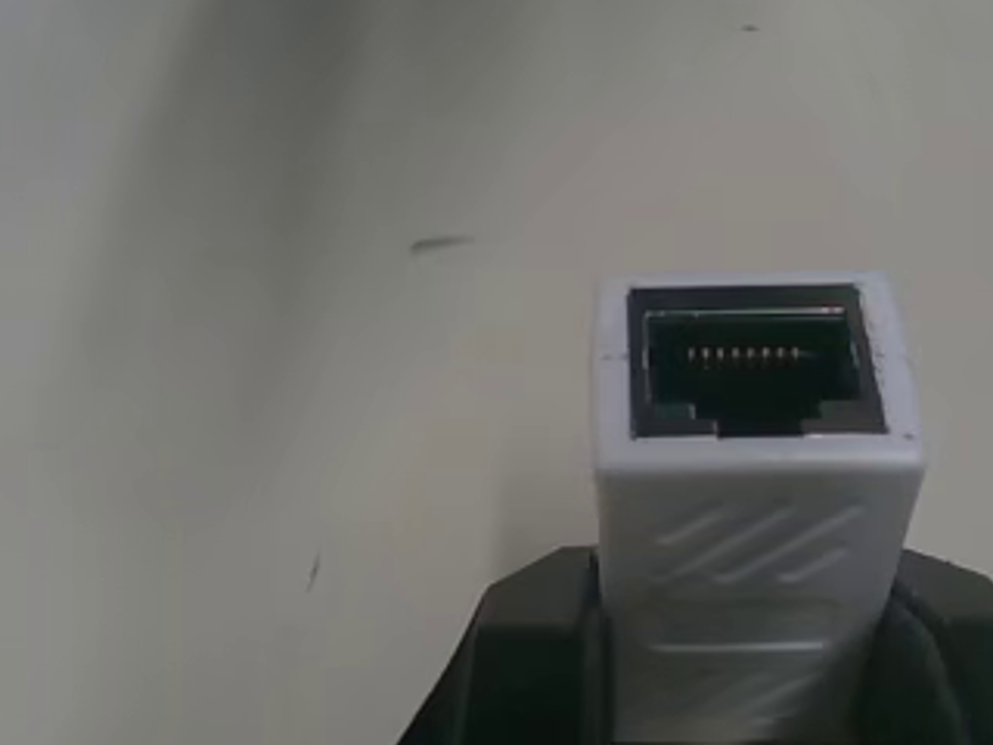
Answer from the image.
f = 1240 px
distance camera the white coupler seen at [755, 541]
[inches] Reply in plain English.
The distance between the lens and the white coupler seen at [755, 541] is 3.2 inches.

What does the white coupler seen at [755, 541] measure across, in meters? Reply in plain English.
Side to side, the width of the white coupler seen at [755, 541] is about 0.020 meters.

